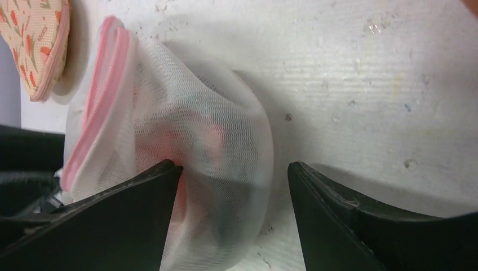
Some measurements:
How far is the bag at (162,109) from the end of the gripper fingers? -> about 5.2 cm
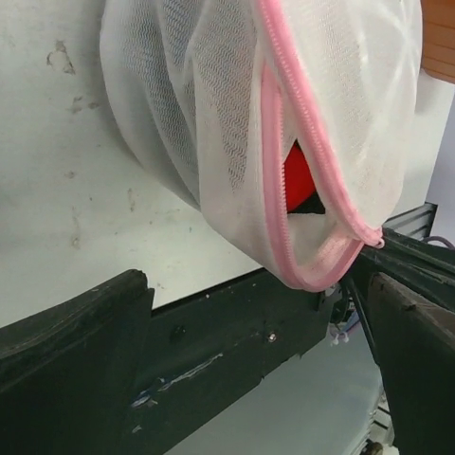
How far is the laundry bag at (244,78) from the end of the gripper fingers? -> about 6.9 cm
